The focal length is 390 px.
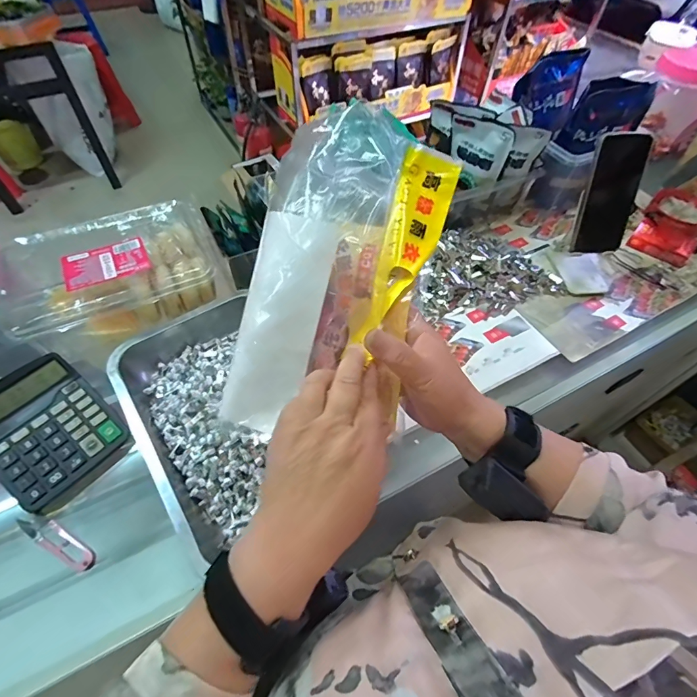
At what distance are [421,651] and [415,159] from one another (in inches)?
13.69

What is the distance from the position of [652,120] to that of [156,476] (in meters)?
1.104

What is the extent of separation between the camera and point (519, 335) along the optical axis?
0.552 meters

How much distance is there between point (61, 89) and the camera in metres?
1.802

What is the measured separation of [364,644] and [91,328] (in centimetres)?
47.4

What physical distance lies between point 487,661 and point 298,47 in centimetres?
181.4

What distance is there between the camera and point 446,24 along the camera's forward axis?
167.7 cm

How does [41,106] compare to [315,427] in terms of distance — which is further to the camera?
[41,106]

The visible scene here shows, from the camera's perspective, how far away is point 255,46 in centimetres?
190.9

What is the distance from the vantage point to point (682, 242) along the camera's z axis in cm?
64.9

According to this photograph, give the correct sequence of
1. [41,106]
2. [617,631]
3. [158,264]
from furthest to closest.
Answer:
[41,106], [158,264], [617,631]

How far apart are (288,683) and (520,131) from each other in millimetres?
711

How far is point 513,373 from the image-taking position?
517mm

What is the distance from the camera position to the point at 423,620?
0.238m

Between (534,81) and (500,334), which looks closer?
(500,334)

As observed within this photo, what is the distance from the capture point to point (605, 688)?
17.1 centimetres

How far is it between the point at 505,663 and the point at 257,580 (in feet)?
0.456

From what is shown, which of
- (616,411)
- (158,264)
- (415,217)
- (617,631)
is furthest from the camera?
(616,411)

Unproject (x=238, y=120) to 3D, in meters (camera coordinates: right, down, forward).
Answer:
(-0.563, -1.167, 1.984)

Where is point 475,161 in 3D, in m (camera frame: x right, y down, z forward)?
(0.206, -0.305, 0.633)

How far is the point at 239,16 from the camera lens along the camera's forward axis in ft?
5.897

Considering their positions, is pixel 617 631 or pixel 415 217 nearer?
pixel 617 631

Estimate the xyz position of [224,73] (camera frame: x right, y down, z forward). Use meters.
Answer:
(-0.754, -1.674, 2.362)
